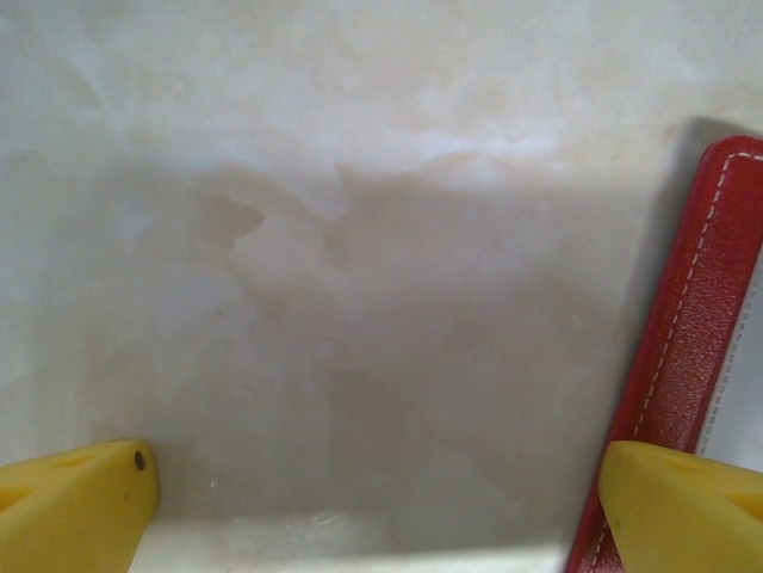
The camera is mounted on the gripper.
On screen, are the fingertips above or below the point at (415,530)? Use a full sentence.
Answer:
The fingertips appear above the point at (415,530) in the picture.
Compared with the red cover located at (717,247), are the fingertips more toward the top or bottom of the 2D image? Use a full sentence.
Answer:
The fingertips are nearer the bottom of the 2D image than the red cover located at (717,247).
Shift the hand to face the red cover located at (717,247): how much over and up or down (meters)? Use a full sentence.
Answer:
Aligning the claw with the red cover located at (717,247) in the gripper's frame takes 0.064 m to the right and 0.041 m up.
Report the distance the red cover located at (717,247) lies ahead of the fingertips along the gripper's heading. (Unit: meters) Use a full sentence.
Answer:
The approach depth from the fingertips to the red cover located at (717,247) is about 0.013 m.
